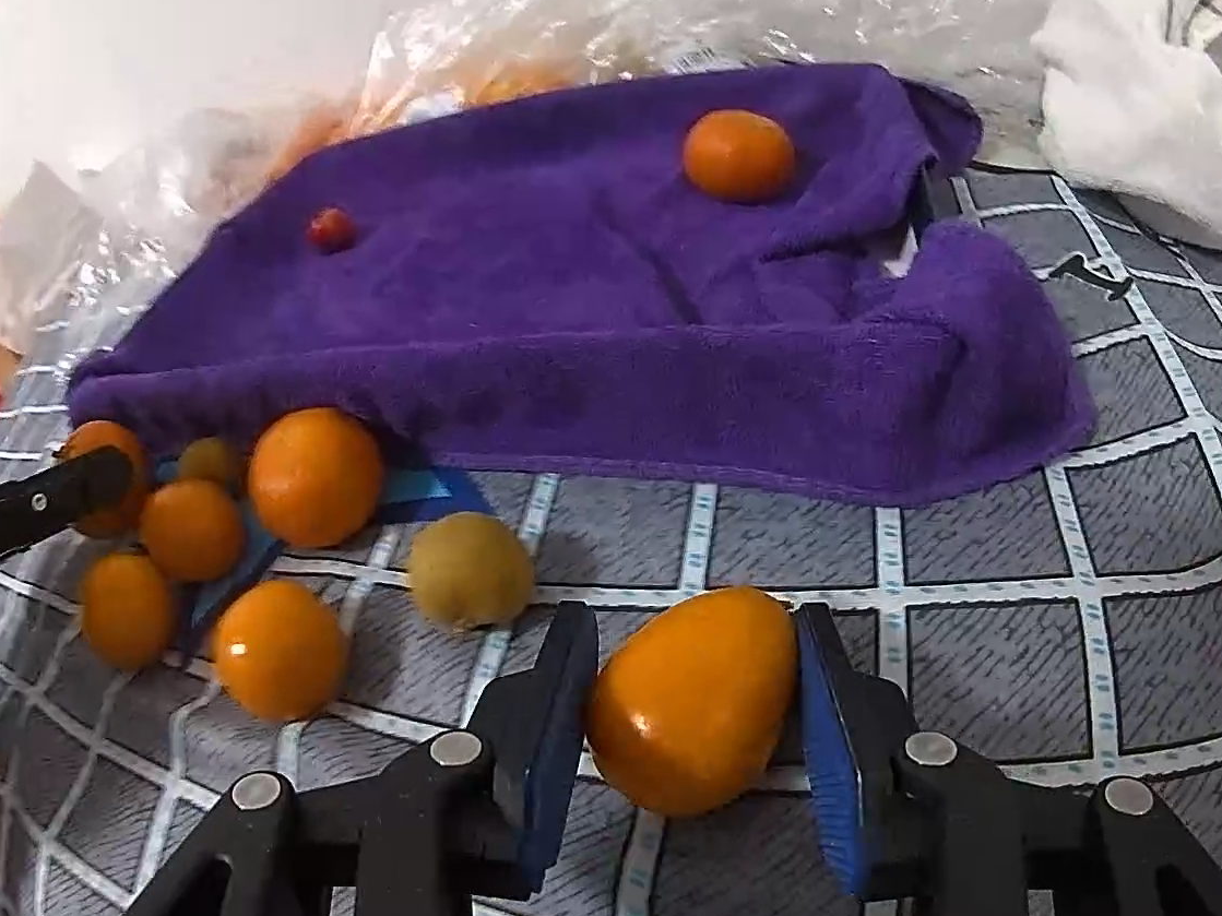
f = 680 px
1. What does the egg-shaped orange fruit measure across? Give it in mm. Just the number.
31
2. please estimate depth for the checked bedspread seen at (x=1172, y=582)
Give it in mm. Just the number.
116
